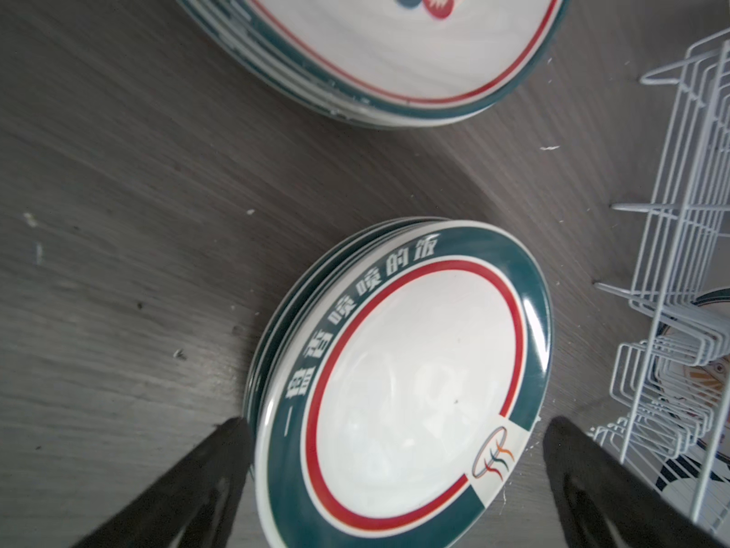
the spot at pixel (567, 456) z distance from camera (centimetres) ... 8.0
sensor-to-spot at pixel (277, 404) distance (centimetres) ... 11.4
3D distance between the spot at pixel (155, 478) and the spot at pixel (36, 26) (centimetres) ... 16.3
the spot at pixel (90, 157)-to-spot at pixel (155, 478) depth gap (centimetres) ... 3.3
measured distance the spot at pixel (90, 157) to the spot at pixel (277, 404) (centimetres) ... 10.4
